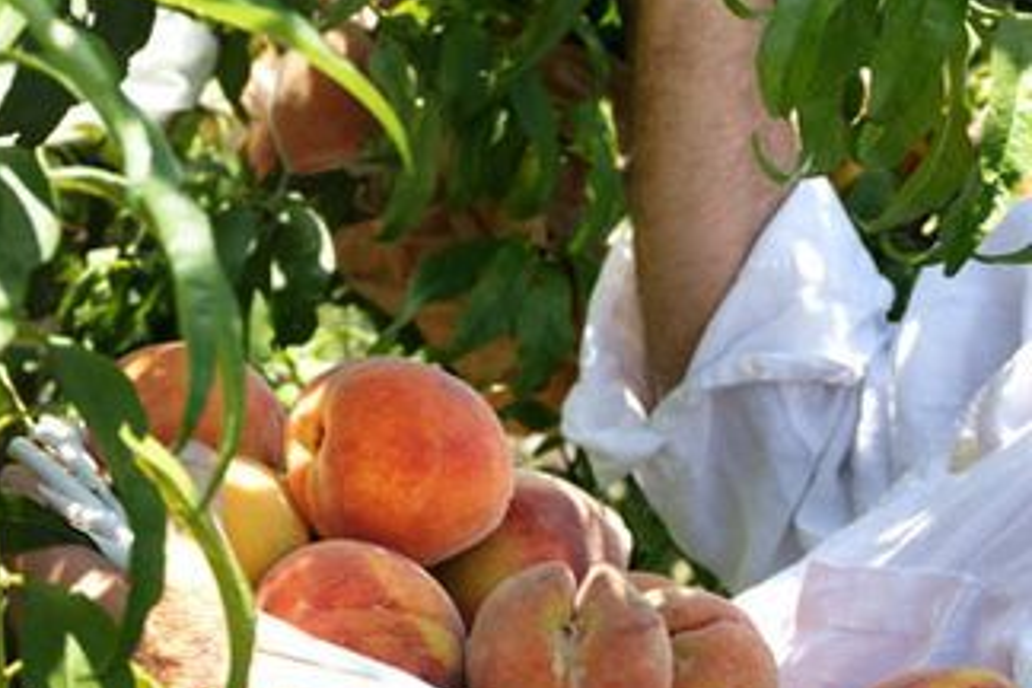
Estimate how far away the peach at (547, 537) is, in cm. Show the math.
Edges: (439, 578), (614, 513)
Physical span ≈ 8.2 cm
Apparent span = √((614 - 439)² + (578 - 513)²) = 187 px
Focal length ≈ 2860 px
Distance = focal length · physical span / apparent span = 2860 · 8.2 / 187 = 125.4 cm
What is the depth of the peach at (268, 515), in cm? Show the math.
Edges: (230, 462), (279, 562)
Physical span ≈ 4.8 cm
Apparent span = √((279 - 230)² + (562 - 462)²) = 111 px
Distance = focal length · physical span / apparent span = 2860 · 4.8 / 111 = 123.7 cm
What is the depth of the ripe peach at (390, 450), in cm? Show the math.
Edges: (293, 482), (515, 482)
Physical span ≈ 9.6 cm
Apparent span = 515 - 293 = 222 px
Distance = focal length · physical span / apparent span = 2860 · 9.6 / 222 = 123.7 cm
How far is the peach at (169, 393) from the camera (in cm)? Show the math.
Edges: (129, 382), (286, 417)
Physical span ≈ 6.8 cm
Apparent span = √((286 - 129)² + (417 - 382)²) = 161 px
Distance = focal length · physical span / apparent span = 2860 · 6.8 / 161 = 120.8 cm
